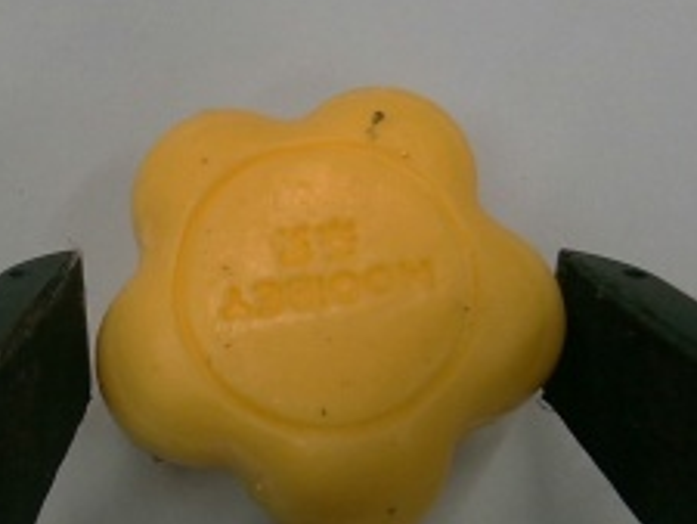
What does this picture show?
A yellow-orange, flower-shaped object with raised lettering and a few dark specks sits on a pale surface between two dark gripper fingers.

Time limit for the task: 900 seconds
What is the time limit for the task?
900 seconds

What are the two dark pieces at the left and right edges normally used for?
Gripping and holding objects

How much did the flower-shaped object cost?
I can't tell its price from the photo.

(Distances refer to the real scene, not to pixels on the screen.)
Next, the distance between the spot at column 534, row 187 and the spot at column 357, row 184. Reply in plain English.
The distance is about 2.1 inches.

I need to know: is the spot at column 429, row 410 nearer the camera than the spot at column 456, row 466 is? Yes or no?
yes

